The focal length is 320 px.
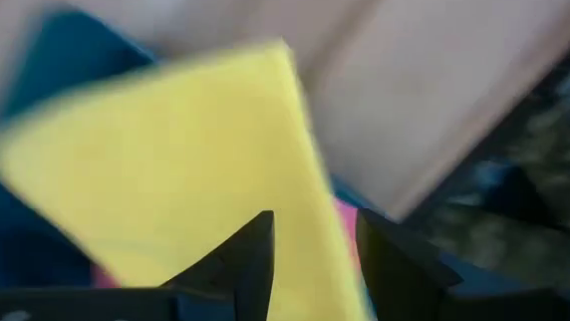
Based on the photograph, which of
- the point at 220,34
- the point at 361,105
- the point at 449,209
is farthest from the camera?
the point at 449,209

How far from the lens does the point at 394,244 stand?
0.076 meters

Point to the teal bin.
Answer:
(52,54)

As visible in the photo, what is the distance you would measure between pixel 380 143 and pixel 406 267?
0.190m

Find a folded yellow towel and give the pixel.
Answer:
(191, 156)

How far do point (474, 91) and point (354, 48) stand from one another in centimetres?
10.0

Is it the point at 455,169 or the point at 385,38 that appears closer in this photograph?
the point at 385,38

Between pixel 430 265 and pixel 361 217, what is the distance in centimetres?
3.4

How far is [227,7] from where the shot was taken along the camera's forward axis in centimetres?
21.3

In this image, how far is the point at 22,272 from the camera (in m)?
0.247

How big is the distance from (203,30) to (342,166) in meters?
0.140

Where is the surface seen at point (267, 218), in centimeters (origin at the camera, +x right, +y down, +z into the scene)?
(-0.5, 1.8, 9.8)

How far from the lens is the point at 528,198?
0.904 ft

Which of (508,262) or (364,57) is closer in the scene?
(364,57)

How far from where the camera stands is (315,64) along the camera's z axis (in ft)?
0.750

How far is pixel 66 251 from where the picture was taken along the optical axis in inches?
10.15

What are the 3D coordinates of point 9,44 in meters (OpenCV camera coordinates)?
(-0.179, -0.075, 0.209)

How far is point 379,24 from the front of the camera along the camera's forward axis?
224 mm

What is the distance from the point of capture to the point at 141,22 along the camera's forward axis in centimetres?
21.1
